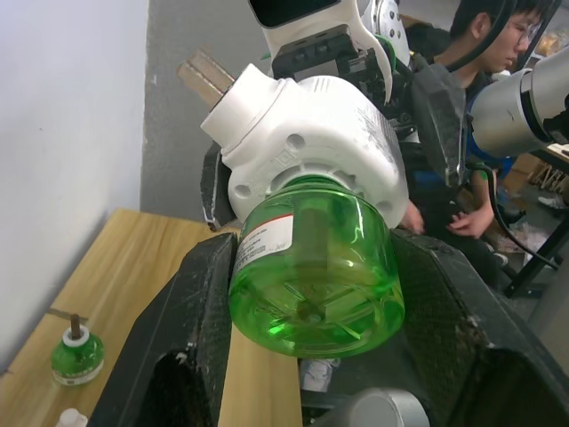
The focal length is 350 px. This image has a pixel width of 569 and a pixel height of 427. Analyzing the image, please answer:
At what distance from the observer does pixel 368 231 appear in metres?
0.087

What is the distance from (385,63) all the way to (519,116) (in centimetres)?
16.5

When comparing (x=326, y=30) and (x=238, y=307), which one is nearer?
(x=238, y=307)

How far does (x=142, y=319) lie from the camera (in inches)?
2.54

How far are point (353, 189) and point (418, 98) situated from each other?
44 millimetres

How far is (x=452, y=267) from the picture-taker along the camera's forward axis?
2.75 inches

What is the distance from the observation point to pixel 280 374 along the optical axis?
39.3 cm

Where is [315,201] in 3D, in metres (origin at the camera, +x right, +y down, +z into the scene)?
(0.008, -0.003, 0.091)

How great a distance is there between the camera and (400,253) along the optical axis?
9.0 cm

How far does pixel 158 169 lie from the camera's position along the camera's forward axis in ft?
2.240

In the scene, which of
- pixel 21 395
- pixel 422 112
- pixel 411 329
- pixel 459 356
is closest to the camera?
pixel 459 356

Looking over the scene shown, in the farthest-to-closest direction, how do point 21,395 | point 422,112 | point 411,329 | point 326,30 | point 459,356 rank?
point 21,395, point 326,30, point 422,112, point 411,329, point 459,356

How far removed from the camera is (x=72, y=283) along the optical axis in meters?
0.348

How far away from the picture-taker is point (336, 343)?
0.092 metres

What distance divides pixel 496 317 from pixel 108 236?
0.438 m

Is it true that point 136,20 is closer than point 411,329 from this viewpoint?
No

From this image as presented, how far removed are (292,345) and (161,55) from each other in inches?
24.10

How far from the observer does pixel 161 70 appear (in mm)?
593

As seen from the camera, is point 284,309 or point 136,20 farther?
point 136,20

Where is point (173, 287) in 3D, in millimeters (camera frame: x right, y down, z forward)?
(-23, 15, 70)

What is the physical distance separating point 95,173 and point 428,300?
504 mm

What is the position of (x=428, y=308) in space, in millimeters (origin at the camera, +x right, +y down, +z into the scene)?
(30, 20, 73)
